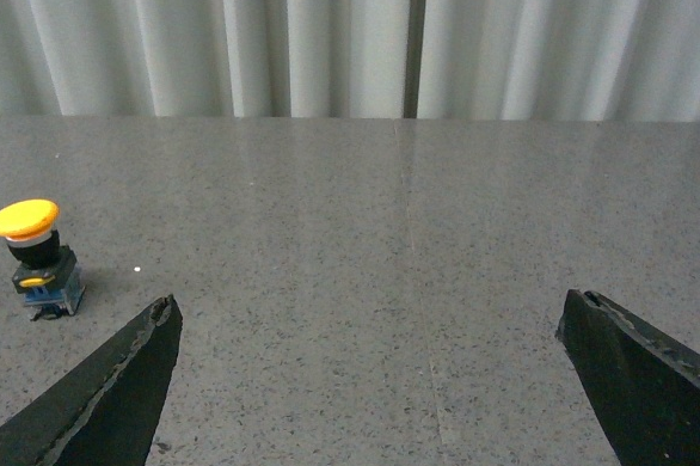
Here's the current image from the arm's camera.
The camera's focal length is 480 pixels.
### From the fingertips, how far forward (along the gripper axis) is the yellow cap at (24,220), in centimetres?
Approximately 17.3 centimetres.

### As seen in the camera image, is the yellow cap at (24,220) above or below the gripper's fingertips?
In the camera image, the yellow cap at (24,220) is above the gripper's fingertips.

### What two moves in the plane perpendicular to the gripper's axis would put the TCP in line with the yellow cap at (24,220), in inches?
You'd move 7.6 inches left and 3.5 inches down.

